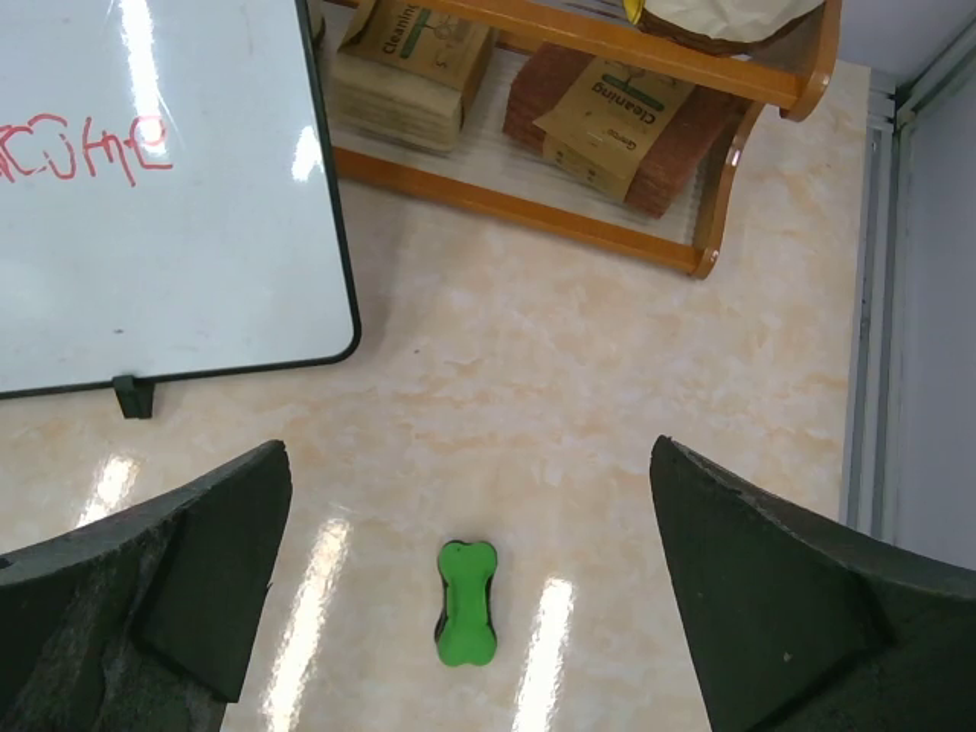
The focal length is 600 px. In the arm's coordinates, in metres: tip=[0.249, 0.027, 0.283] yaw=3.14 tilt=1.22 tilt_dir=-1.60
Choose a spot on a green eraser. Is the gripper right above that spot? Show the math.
Green eraser: pixel (465, 639)
Where the gripper would land: (453, 538)
Gap right in the image ≈ 0.008 m
Gap up in the image ≈ -0.062 m
Image right, in the arm's axes = (cos(yaw), sin(yaw)) = (cos(3.14), sin(3.14)) = (-1.000, 0.002)
Image up, in the arm's axes = (-sin(yaw), cos(yaw)) = (-0.002, -1.000)
Move = gap right × image right + gap up × image up = 0.008 × (-1.000, 0.002) + (-0.062) × (-0.002, -1.000) = (-0.008, 0.062) m
New position = tip + move = (0.249, 0.027) + (-0.008, 0.062) = (0.241, 0.089) m
Length of the move = √((-0.008)² + 0.062²) = 0.063 m
Lined up (within 0.02 m)? 0.063 ≥ 0.02, so no
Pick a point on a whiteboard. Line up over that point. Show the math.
Whiteboard: pixel (174, 237)
Where the gripper would land: (453, 538)
Gap right in the image ≈ -0.174 m
Gap up in the image ≈ 0.168 m
Image right, in the arm's axes = (cos(yaw), sin(yaw)) = (cos(3.14), sin(3.14)) = (-1.000, 0.002)
Image up, in the arm's axes = (-sin(yaw), cos(yaw)) = (-0.002, -1.000)
Move = gap right × image right + gap up × image up = -0.174 × (-1.000, 0.002) + 0.168 × (-0.002, -1.000) = (0.174, -0.168) m
New position = tip + move = (0.249, 0.027) + (0.174, -0.168) = (0.423, -0.141) m
Length of the move = √(0.174² + (-0.168)²) = 0.242 m
Already lined up (within 0.02 m)? 0.242 ≥ 0.02, so no
